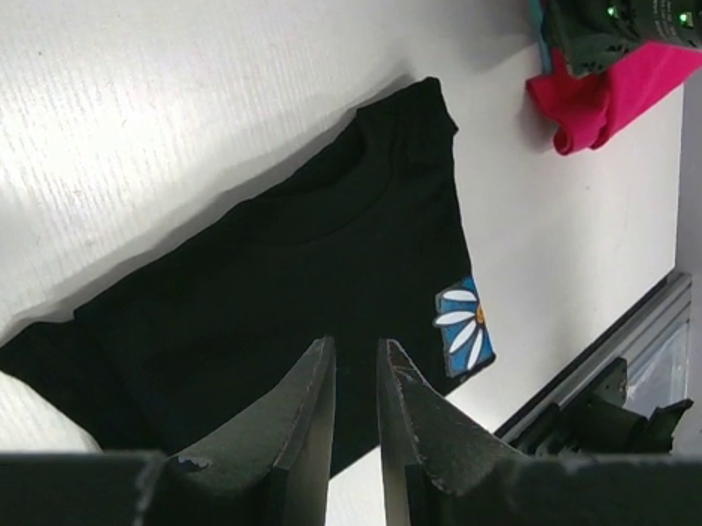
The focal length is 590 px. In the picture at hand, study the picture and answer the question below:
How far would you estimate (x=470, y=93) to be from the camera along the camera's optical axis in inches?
16.92

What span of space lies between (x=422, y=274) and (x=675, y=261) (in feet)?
1.950

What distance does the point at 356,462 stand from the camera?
1.387 ft

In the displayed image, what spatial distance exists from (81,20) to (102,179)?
0.067 metres

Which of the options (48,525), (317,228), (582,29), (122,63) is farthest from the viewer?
(582,29)

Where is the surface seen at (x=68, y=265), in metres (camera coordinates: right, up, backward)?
(-0.129, -0.001, -0.269)

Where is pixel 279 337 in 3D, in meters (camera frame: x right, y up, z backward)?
(-0.038, -0.040, -0.316)

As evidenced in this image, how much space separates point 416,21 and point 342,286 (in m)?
0.180

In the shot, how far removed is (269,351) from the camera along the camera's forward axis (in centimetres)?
31.3

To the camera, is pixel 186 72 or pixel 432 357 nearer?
pixel 186 72

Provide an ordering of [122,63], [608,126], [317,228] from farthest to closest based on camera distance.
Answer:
1. [608,126]
2. [317,228]
3. [122,63]

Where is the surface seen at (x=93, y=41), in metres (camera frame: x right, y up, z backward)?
(-0.111, 0.096, -0.258)

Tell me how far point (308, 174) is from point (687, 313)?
716mm

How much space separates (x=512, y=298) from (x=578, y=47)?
224 millimetres

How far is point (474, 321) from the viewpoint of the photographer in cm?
41.5

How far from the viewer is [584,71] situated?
1.262 ft

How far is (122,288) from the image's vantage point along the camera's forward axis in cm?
27.2

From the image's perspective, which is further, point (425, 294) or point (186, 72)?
point (425, 294)

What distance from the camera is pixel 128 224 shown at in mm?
284

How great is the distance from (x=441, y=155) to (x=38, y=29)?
9.14 inches

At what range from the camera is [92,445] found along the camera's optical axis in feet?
0.952

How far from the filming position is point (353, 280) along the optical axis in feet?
1.125
